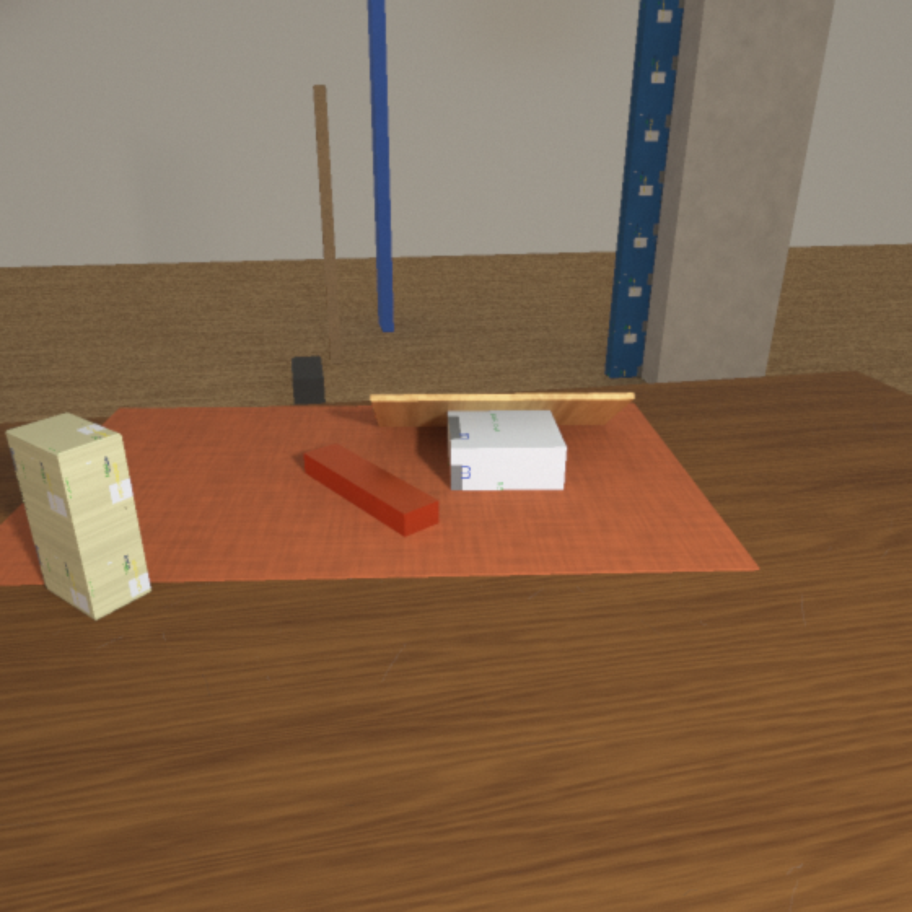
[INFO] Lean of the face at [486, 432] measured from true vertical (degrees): 90
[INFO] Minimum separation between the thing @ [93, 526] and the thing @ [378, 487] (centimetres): 13.2
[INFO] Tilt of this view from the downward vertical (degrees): 66
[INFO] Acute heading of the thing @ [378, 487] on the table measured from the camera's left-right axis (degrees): 49
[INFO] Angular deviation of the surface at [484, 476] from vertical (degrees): 0
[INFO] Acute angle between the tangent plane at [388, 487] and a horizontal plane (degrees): 0
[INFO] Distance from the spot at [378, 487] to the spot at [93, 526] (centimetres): 16.4
